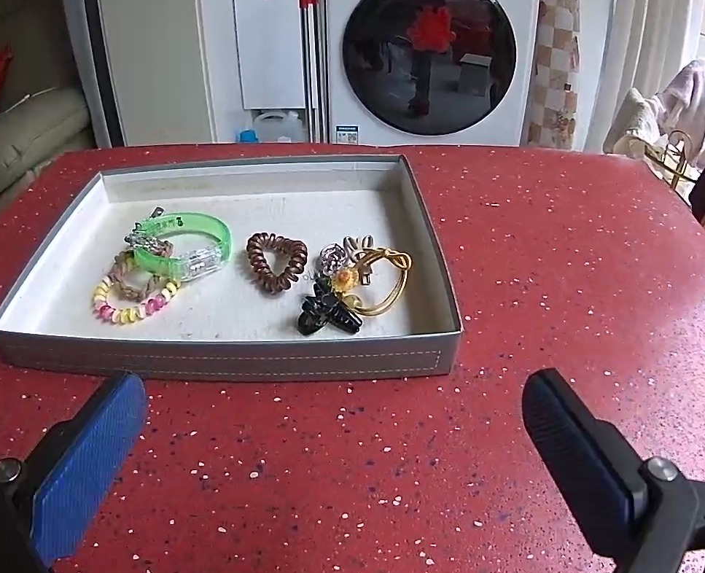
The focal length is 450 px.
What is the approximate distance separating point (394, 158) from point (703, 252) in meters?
0.320

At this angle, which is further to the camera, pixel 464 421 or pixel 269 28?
pixel 269 28

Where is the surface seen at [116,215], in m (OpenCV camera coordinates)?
(-0.222, -0.063, 0.376)

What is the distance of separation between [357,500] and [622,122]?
3.038 ft

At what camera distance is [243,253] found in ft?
1.084

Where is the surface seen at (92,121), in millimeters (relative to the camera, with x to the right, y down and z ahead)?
(-699, -433, 1001)

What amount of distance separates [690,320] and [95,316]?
44.3cm

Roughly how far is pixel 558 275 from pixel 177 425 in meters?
0.284

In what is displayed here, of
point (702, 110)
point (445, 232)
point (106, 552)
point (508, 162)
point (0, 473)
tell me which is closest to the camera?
point (0, 473)

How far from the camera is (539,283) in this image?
313 mm

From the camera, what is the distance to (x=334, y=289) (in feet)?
0.962

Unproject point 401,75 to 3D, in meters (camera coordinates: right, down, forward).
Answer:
(0.144, -0.594, 1.167)

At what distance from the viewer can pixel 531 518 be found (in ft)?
0.613

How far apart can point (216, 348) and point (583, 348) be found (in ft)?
0.741

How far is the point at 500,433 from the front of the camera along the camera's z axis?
225mm

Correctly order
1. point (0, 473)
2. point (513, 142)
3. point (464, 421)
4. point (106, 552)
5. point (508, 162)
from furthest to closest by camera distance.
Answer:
point (513, 142), point (508, 162), point (464, 421), point (106, 552), point (0, 473)

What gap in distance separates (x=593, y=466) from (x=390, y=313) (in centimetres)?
21.6

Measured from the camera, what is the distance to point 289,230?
356 mm

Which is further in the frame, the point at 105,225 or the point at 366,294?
the point at 105,225

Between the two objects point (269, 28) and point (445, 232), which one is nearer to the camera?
point (445, 232)

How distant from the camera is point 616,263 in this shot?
329 mm

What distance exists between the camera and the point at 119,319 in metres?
0.272

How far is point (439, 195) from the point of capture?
1.328 ft
